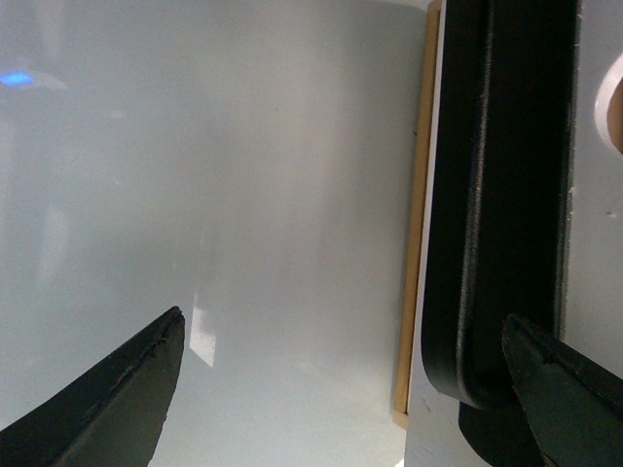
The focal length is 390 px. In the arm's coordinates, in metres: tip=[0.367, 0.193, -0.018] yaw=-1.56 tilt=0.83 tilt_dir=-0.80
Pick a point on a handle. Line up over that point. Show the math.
Handle: pixel (488, 194)
Spot straight below the gripper: (161, 276)
Gap right in the picture: about 0.032 m
Gap up in the picture: about 0.036 m
Picture right, in the arm's axes = (cos(yaw), sin(yaw)) = (cos(-1.56), sin(-1.56)) = (0.011, -1.000)
Picture up, in the arm's axes = (-sin(yaw), cos(yaw)) = (1.000, 0.011)
Move = gap right * picture right + gap up * picture up = 0.032 * (0.011, -1.000) + 0.036 * (1.000, 0.011) = (0.036, -0.032) m
Goal = tip + move = (0.367, 0.193) + (0.036, -0.032) = (0.403, 0.161) m
Distance to move = sqrt(0.036^2 + (-0.032)^2) = 0.048 m
Already lined up (within 0.02 m)? 0.048 >= 0.02, so no
